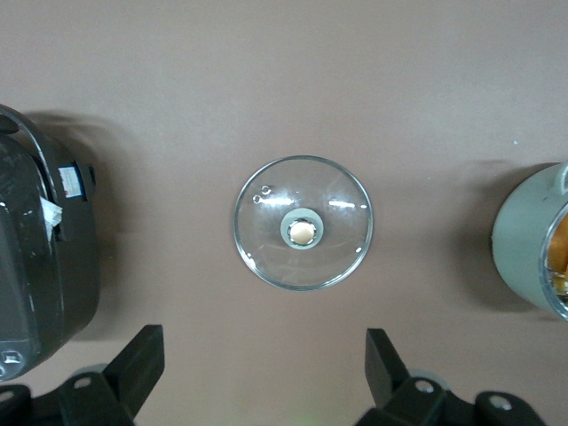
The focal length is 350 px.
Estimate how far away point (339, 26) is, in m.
0.543
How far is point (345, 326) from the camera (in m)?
0.636
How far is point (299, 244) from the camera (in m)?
0.580
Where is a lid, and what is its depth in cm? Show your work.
Pixel: (304, 212)
Opposite edges: (233, 222), (372, 222)
Span in pixels = 372 - 233 = 139 px
Actual span: about 24.2 cm
Depth = focal length * actual span / span in pixels = 350 * 24.2 / 139 = 60.9 cm
